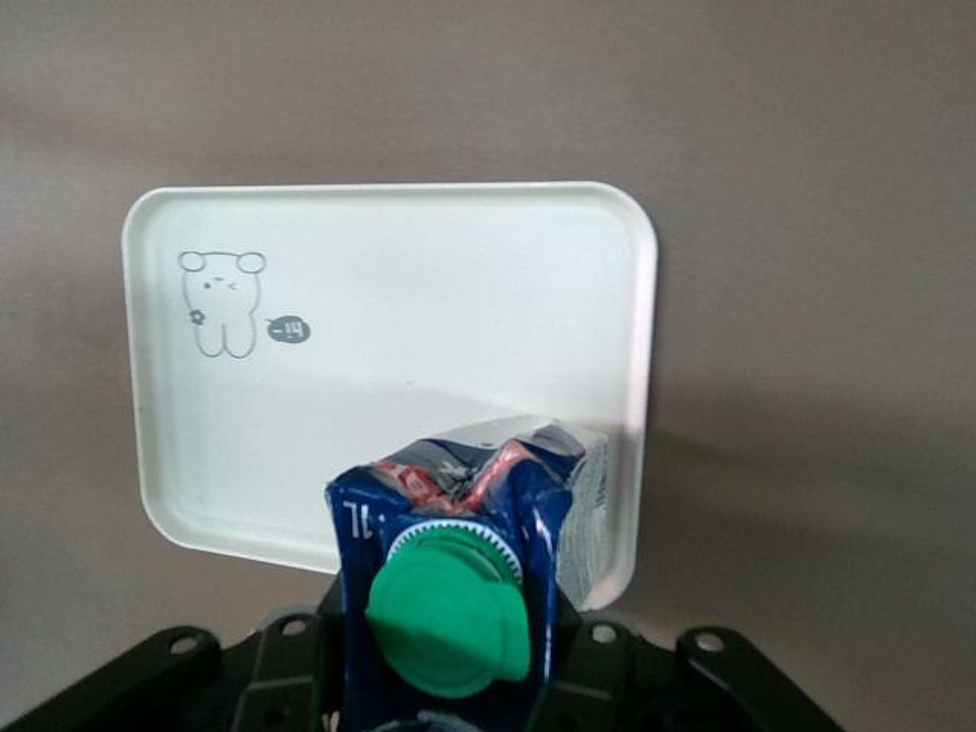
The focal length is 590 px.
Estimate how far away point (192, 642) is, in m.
0.107
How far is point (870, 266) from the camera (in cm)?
26.1
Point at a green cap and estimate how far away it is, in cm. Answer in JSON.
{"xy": [446, 613], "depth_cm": 11.3}
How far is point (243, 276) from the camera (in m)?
0.343
